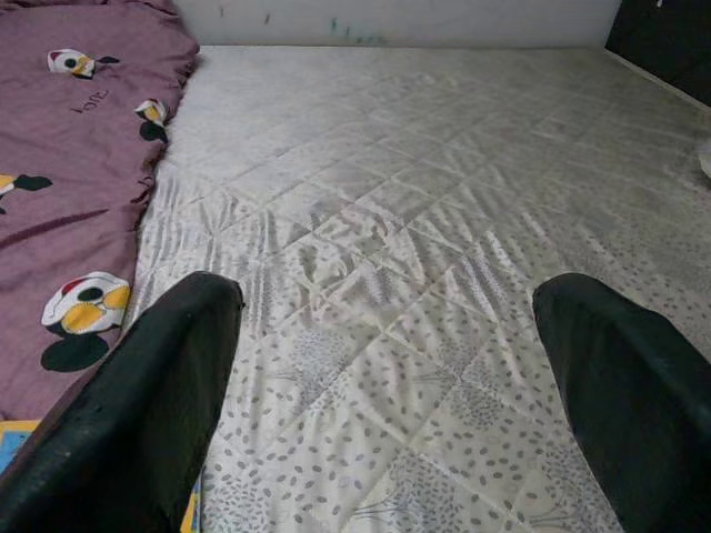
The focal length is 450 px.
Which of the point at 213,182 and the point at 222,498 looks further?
the point at 213,182

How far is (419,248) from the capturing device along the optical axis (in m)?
0.63

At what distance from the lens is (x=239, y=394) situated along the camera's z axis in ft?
1.46

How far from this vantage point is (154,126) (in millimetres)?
793

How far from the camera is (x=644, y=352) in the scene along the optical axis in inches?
2.73

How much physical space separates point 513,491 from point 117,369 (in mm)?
410

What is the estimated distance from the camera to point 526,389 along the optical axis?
0.47 meters

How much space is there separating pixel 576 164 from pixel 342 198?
17.72 inches

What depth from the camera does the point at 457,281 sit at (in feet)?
1.90

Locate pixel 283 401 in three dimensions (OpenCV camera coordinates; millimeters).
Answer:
(-72, 136, 443)

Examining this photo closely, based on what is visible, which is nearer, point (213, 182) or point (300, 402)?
point (300, 402)

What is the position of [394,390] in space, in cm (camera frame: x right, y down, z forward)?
(3.8, 12.9, 45.8)

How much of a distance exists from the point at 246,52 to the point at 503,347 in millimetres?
1037

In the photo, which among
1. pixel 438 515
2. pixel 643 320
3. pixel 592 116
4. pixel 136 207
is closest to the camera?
pixel 643 320

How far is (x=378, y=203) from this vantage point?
0.70 meters

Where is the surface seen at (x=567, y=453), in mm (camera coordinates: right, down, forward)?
(192, 176, 416)

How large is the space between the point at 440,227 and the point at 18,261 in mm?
540

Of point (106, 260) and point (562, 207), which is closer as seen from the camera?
point (106, 260)

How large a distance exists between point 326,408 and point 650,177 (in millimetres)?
739

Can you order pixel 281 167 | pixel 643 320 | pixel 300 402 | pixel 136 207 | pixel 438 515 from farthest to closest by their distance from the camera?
1. pixel 281 167
2. pixel 136 207
3. pixel 300 402
4. pixel 438 515
5. pixel 643 320

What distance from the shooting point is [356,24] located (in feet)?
4.13

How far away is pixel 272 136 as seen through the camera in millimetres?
851

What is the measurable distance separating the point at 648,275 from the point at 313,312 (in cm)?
45.2
